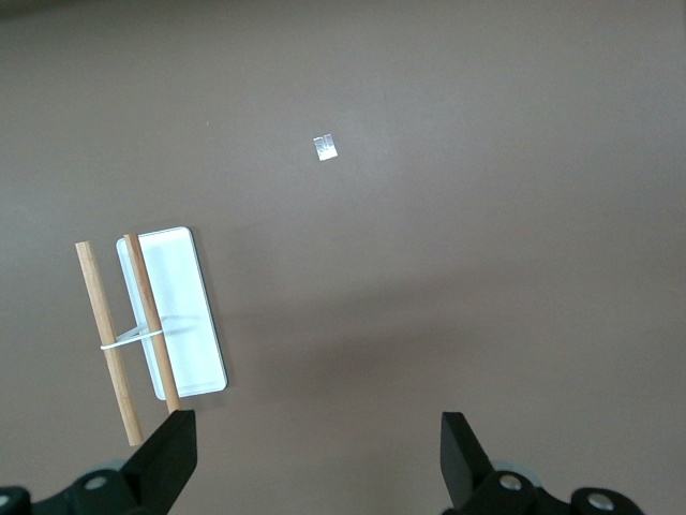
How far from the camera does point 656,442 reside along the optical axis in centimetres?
59.6

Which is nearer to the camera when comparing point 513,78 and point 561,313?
point 513,78

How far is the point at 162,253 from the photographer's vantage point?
1.891 feet

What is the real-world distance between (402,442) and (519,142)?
453 millimetres

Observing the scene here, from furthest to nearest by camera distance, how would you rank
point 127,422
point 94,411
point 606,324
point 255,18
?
point 94,411 > point 606,324 > point 255,18 > point 127,422

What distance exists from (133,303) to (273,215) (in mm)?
238

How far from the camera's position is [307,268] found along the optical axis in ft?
1.898

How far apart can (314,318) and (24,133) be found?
0.473m

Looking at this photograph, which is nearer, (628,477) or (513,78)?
(513,78)

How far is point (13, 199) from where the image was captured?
57.8 centimetres

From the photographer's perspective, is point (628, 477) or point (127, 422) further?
point (628, 477)

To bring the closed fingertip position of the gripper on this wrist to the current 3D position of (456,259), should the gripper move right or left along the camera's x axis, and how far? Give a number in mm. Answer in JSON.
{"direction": "right", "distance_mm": 161}

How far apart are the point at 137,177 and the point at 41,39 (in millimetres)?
216

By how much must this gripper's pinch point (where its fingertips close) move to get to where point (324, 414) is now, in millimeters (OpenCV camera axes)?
(-22, 161, 442)

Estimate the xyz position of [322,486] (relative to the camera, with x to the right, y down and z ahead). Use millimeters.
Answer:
(-37, 338, 622)

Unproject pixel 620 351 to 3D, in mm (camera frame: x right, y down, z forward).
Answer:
(386, 126, 581)

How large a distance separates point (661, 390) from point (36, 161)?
934 millimetres

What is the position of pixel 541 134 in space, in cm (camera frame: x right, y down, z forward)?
(25.8, -16.8, 54.5)

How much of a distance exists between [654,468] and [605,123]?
498 millimetres

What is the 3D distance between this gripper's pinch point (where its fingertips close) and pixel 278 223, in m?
0.431

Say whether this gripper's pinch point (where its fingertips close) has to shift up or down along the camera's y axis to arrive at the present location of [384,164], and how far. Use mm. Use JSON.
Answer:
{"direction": "up", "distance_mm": 193}

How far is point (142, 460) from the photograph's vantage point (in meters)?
0.116

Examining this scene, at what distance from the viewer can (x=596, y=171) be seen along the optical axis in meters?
0.549

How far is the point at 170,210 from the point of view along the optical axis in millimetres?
573

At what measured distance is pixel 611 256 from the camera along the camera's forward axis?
1.849 feet

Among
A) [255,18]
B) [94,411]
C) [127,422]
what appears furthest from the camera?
[94,411]

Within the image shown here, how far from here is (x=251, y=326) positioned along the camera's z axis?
592mm
